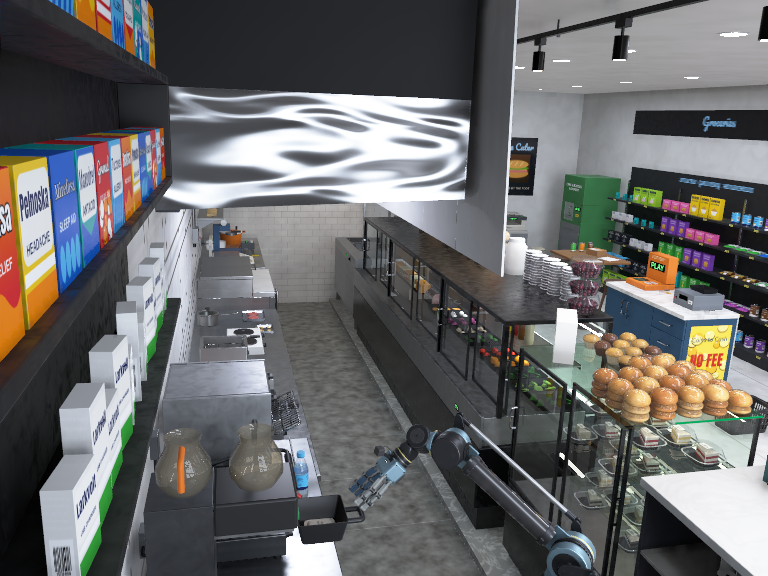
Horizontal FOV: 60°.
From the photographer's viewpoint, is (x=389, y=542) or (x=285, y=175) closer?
(x=285, y=175)

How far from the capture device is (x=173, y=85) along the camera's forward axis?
2724mm

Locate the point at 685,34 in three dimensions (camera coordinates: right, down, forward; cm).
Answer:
(174.5, -146.7, 385.2)

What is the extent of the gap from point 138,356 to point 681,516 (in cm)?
201.2

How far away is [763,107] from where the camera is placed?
24.943ft

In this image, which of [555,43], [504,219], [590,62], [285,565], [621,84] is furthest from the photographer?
[621,84]

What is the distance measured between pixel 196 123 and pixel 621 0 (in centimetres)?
190.6

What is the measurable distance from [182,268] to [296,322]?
3700mm

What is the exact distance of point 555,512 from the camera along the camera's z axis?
11.345 ft

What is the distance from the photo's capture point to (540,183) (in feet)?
38.004

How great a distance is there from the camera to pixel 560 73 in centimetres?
709.9

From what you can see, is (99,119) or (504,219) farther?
(504,219)

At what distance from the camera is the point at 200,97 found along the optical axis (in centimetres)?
275.9

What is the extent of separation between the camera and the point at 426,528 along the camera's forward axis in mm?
4147

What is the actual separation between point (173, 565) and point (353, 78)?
6.639ft

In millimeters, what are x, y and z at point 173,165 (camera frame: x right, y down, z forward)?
(-886, -516, 2801)

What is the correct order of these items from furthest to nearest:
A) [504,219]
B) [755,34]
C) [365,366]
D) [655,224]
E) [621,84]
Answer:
[655,224], [621,84], [365,366], [755,34], [504,219]

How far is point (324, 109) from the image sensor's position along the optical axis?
288.5cm

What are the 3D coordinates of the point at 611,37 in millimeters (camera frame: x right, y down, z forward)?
(1402, -1544, 4101)

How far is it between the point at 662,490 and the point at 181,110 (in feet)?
7.931

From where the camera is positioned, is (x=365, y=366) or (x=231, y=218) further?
(x=231, y=218)

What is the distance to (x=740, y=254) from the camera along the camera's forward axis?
24.541 ft

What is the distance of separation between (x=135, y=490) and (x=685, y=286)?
8.638 meters
